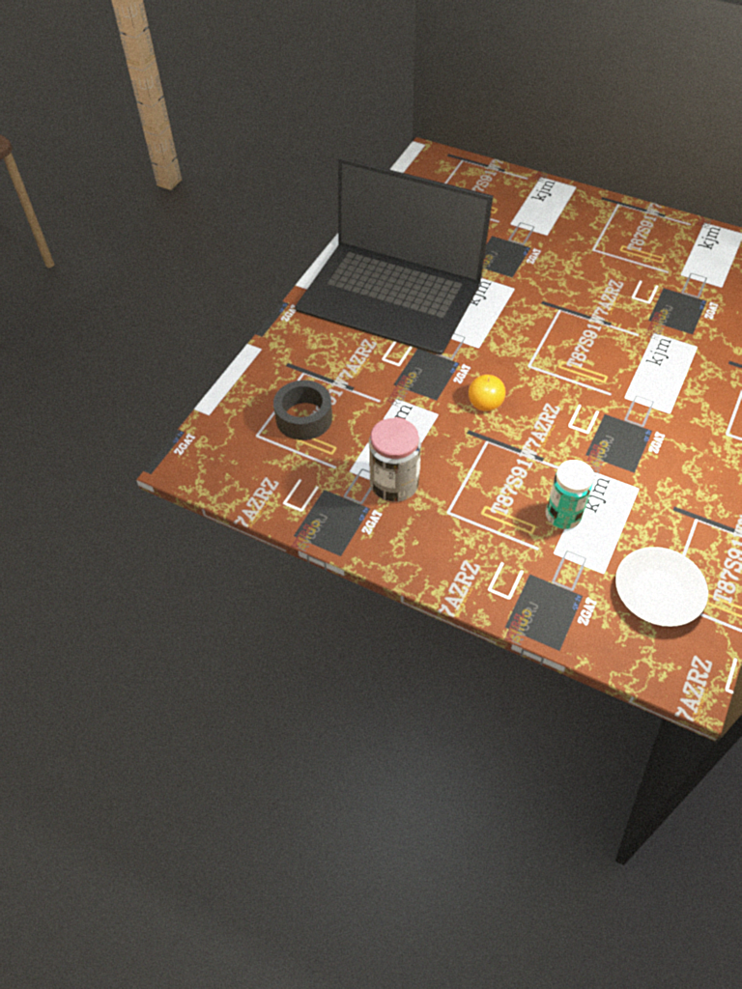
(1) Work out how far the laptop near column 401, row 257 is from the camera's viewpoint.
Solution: about 1.91 m
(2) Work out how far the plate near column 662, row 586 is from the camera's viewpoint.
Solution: about 1.45 m
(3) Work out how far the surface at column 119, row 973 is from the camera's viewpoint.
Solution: about 1.79 m
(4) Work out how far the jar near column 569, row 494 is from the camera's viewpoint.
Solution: about 1.44 m
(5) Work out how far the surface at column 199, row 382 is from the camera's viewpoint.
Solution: about 2.73 m
